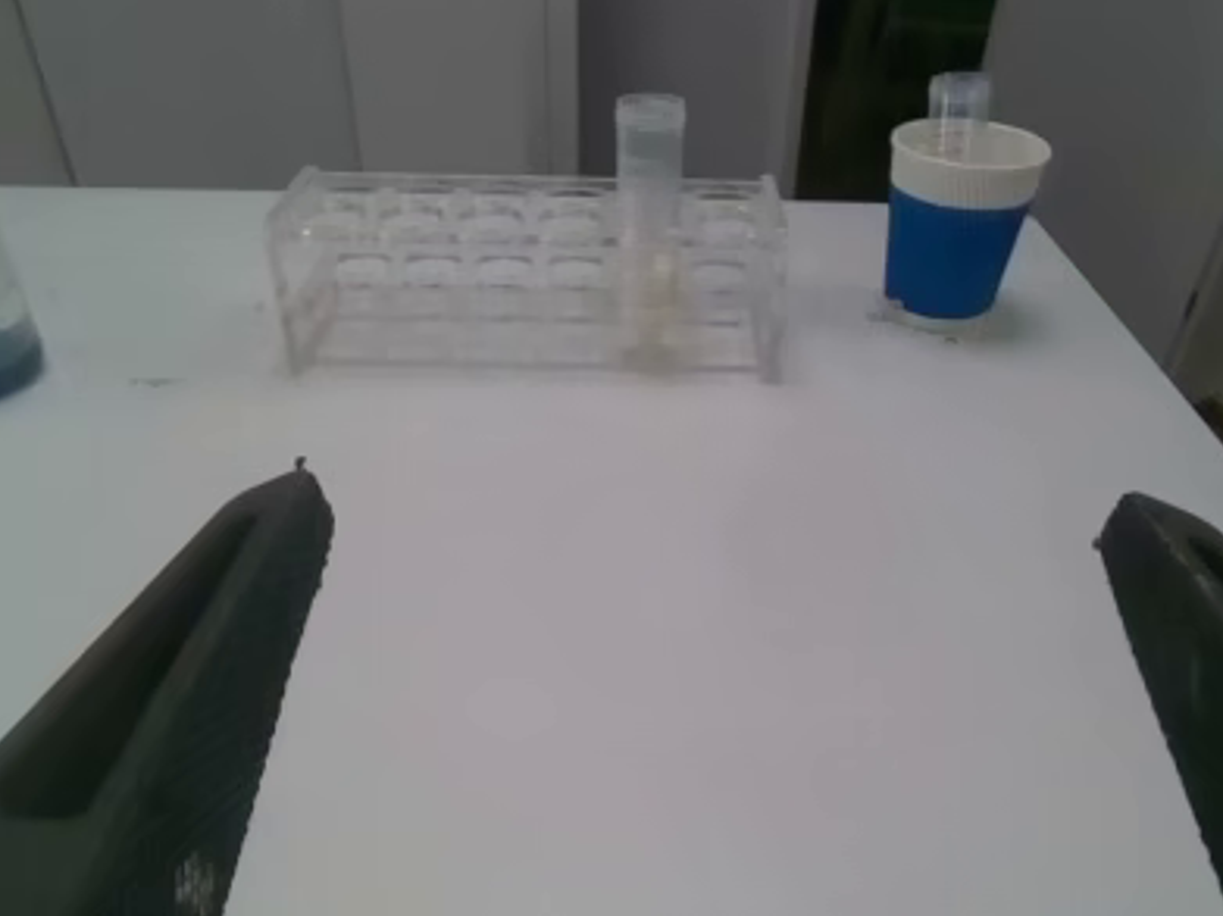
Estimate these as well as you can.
Question: How wide does the hand have to open to take the blue paper cup at (968, 164)?
Options: 12.0 centimeters | 6.3 centimeters | 44.2 centimeters | 23.0 centimeters
Answer: 6.3 centimeters

Question: Tell me how far into the scene the blue paper cup at (968, 164) sits, measured from the camera.
Options: 26.4 centimeters | 47.9 centimeters
Answer: 47.9 centimeters

